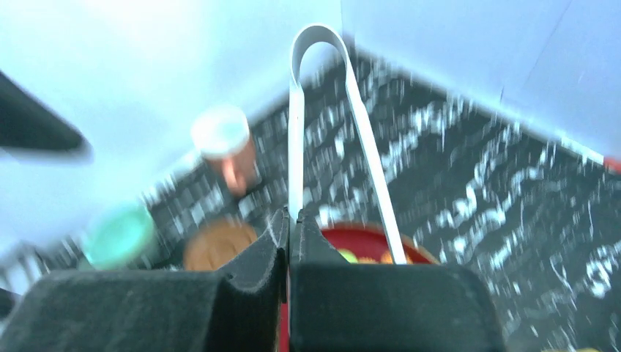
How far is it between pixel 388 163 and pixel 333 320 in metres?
0.508

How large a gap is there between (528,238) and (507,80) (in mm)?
275

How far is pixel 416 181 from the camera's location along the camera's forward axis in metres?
0.494

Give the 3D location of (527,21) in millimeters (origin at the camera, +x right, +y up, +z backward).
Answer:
(320, 233, -464)

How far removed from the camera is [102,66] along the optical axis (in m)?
0.438

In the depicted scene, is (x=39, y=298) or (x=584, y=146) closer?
(x=39, y=298)

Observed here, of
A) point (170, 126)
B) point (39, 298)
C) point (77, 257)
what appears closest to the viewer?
point (39, 298)

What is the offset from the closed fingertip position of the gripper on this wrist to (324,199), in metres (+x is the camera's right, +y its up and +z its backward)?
(0.028, -0.013, -0.347)

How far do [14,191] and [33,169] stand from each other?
41 mm

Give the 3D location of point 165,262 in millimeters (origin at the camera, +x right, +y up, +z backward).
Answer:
(-215, -123, -465)

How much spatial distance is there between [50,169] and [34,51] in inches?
6.79

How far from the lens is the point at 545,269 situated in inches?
15.68

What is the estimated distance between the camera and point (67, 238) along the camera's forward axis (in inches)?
20.92

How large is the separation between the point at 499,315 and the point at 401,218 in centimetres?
16.6

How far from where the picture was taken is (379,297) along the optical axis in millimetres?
32

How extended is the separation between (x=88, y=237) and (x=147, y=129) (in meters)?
0.197

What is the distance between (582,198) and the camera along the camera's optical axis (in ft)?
1.467

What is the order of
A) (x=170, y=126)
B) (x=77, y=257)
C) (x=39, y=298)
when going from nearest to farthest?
(x=39, y=298), (x=77, y=257), (x=170, y=126)

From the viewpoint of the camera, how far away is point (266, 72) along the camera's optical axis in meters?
0.650

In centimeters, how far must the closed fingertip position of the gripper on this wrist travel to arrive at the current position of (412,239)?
33.5

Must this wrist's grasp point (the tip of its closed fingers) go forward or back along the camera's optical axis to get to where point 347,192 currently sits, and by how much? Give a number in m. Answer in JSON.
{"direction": "forward", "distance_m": 0.349}

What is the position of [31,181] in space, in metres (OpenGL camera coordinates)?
(-0.408, -0.003, -0.458)

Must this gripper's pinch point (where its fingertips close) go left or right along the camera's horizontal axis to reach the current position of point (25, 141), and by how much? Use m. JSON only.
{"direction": "left", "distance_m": 0.133}

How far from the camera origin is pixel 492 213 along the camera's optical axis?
450 mm

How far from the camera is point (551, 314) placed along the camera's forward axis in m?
0.369

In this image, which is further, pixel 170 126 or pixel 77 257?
pixel 170 126

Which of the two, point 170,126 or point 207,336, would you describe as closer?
point 207,336
